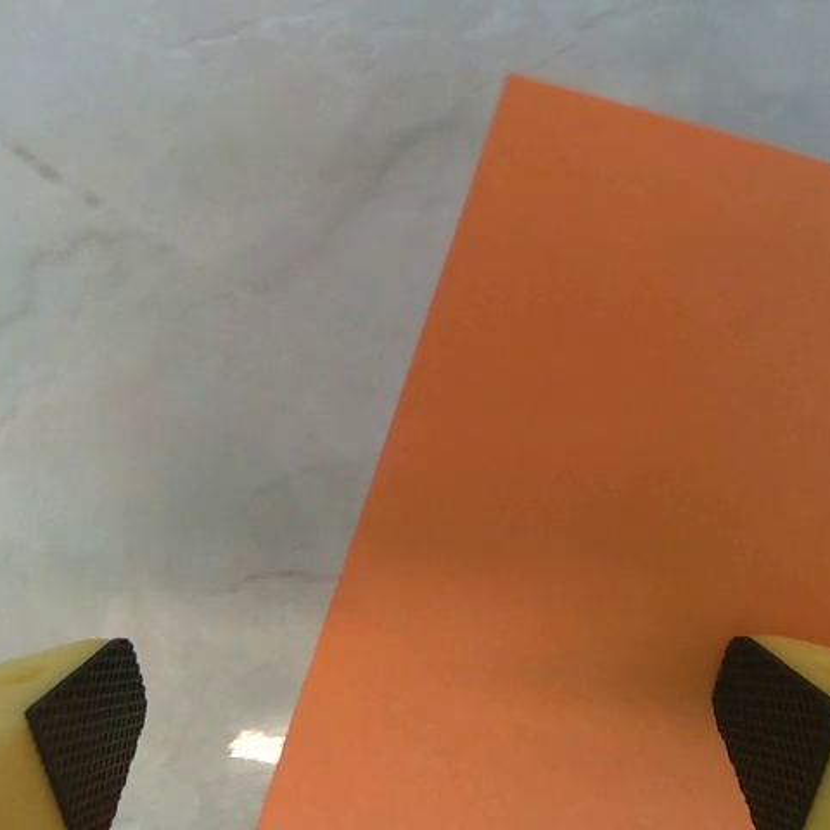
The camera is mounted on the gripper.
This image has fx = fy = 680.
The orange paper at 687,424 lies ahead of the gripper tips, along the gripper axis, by 13 millimeters.
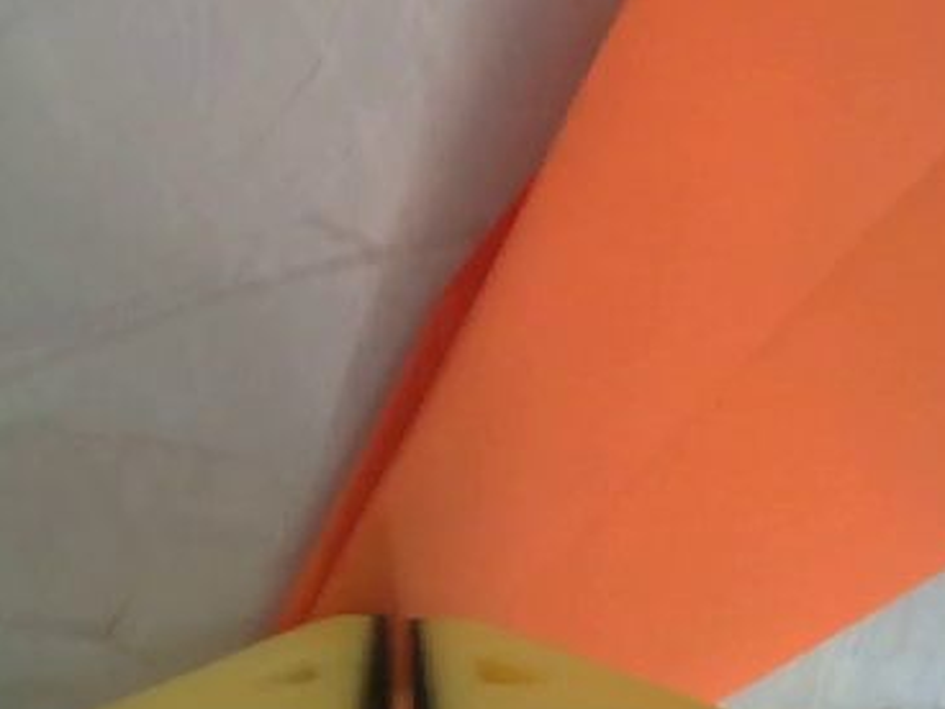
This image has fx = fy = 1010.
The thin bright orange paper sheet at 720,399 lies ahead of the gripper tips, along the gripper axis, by 30 millimeters.
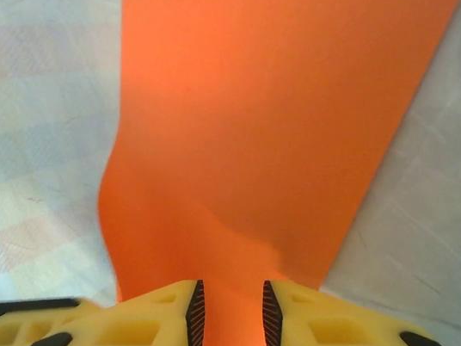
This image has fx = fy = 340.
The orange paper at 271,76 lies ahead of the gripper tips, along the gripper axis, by 21 millimeters.
